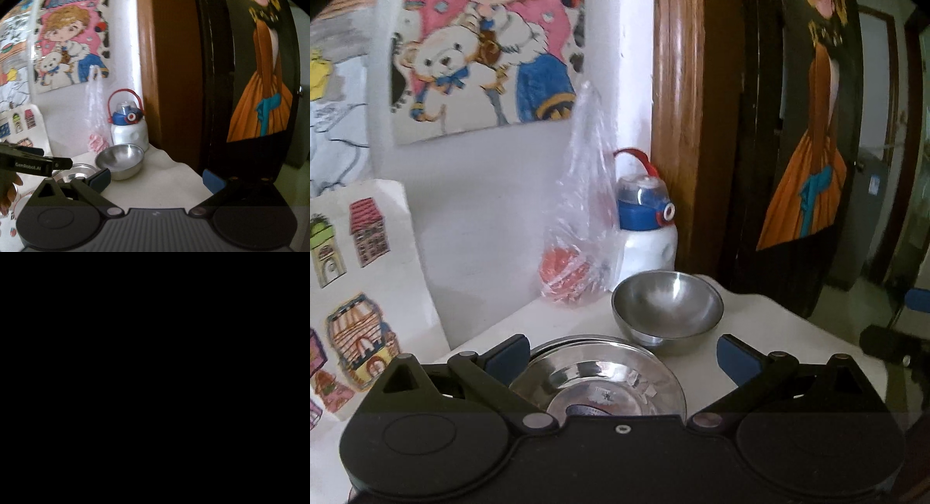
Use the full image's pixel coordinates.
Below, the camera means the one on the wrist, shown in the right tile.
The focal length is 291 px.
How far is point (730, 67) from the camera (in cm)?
39.2
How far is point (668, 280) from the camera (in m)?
0.363
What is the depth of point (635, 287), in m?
0.352
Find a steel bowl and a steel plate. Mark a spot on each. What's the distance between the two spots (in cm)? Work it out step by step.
Steel bowl: at (667, 310), depth ≈ 34.9 cm
Steel plate: at (599, 378), depth ≈ 27.0 cm
Gap across the image ≈ 9.6 cm
Depth gap = 34.9 − 27.0 = 7.9 cm
Straight-line distance = √(gap across the image² + depth gap²) = √(9.6² + 7.9²) = 12.4 cm
